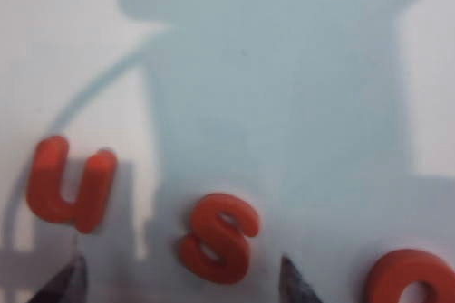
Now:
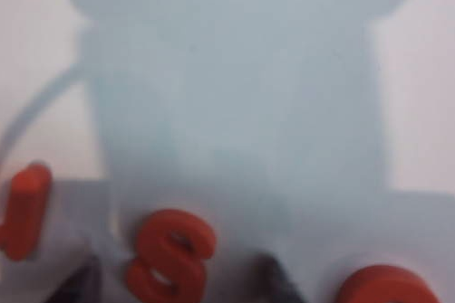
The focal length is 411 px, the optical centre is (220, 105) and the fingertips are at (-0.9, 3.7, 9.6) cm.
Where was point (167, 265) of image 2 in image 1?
[216, 242]
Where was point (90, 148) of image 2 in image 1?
[149, 137]
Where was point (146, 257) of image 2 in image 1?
[197, 234]
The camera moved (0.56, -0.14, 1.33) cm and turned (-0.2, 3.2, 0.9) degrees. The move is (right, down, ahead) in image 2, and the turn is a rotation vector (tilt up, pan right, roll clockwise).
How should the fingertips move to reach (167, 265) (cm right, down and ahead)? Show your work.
Match in image 1: (216, 242)
Lens distortion: small
Without the rotation = (216, 242) rotated by (0.2, -3.2, -0.9) degrees = (195, 241)
Disparity in x = 195 - 167 = 28 px
Pixels from centre = 195 - 220 = -25 px
Depth = (focal length * move right - pixels from centre * move ahead) / disparity = (411 * 0.56 - (-25) * 1.33) / 28 = (230.16 - (-33.25)) / 28 = 263.41 / 28 = 9.4 cm
Right of the camera = (x - centre x) * depth / focal length = (167 - 220) * 9.4 / 411 = -1.2 cm
Down from the camera = (y - centre y) * depth / focal length = (265 - 105) * 9.4 / 411 = 3.7 cm
Offset = (right, down, depth) - fingertips = (-1.2, 3.7, 9.4) - (-0.9, 3.7, 9.6) = (-0.3, 0.0, -0.2) cm
If I closed now, would that point be between the fingertips? yes
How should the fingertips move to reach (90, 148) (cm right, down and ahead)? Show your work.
Match in image 1: (149, 137)
Lens distortion: small
Without the rotation = (149, 137) rotated by (0.2, -3.2, -0.9) degrees = (126, 137)
Disparity in x = 126 - 90 = 36 px
Pixels from centre = 126 - 220 = -94 px
Depth = (focal length * move right - pixels from centre * move ahead) / disparity = (411 * 0.56 - (-94) * 1.33) / 36 = (230.16 - (-125.02)) / 36 = 355.18 / 36 = 9.9 cm
Right of the camera = (x - centre x) * depth / focal length = (90 - 220) * 9.9 / 411 = -3.1 cm
Down from the camera = (y - centre y) * depth / focal length = (148 - 105) * 9.9 / 411 = 1.0 cm
Offset = (right, down, depth) - fingertips = (-3.1, 1.0, 9.9) - (-0.9, 3.7, 9.6) = (-2.2, -2.7, 0.3) cm
If I closed now, would that point be between the fingertips? no
